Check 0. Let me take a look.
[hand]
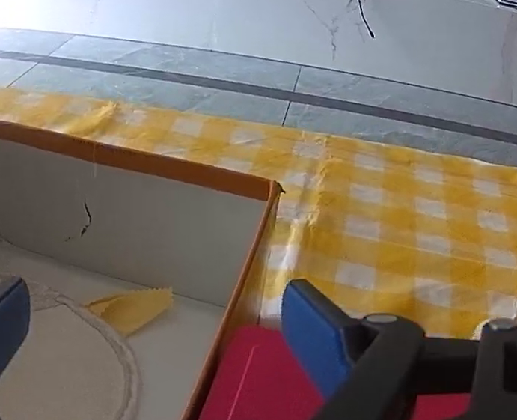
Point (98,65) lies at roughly 1598 mm from the camera.
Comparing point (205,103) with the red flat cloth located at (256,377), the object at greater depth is point (205,103).
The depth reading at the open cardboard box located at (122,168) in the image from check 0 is 327 mm.
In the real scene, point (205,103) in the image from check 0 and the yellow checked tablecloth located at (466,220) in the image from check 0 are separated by 1064 mm, point to point.
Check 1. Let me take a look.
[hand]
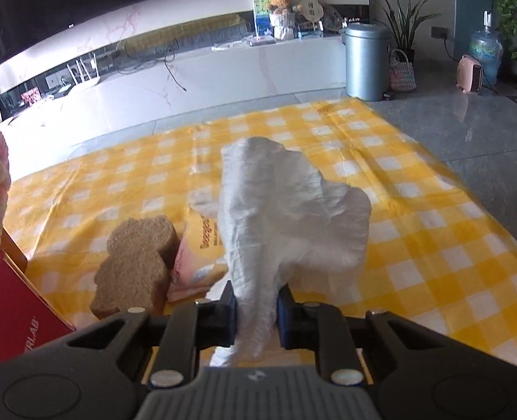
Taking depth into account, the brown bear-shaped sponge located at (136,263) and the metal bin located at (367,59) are 1487 mm apart.
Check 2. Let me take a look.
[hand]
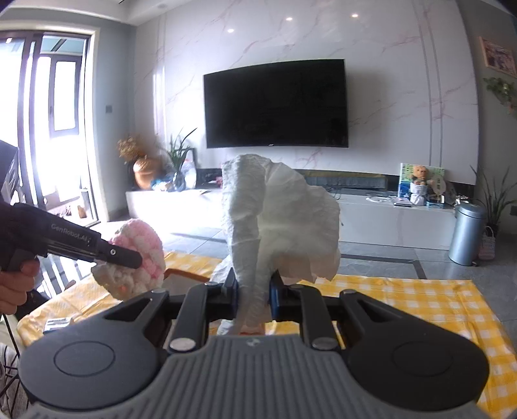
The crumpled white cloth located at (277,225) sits 119 mm from the camera.
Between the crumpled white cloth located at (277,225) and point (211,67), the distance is 2256 mm.
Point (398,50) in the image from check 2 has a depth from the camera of 1279 mm.
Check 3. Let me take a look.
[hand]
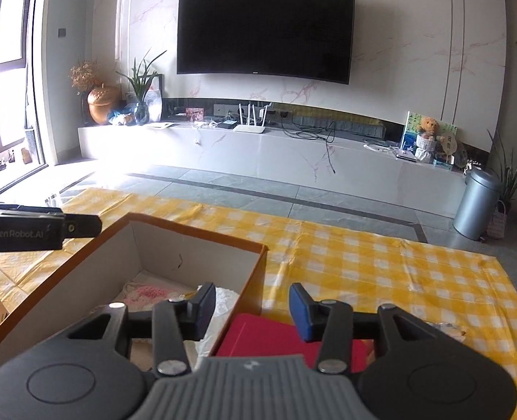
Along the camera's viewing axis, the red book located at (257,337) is 202 mm out.
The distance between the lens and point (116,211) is 577 mm.
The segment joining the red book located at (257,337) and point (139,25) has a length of 2408 mm.
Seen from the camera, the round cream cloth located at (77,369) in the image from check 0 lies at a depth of 323 mm.
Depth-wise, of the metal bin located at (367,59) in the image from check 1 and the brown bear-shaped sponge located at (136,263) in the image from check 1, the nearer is the brown bear-shaped sponge.
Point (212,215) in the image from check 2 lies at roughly 2048 mm from the camera.
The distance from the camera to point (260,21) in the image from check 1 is 1525 mm.
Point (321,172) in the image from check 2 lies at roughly 1867 mm from the camera.
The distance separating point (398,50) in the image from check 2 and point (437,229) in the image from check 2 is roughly 1396 mm.
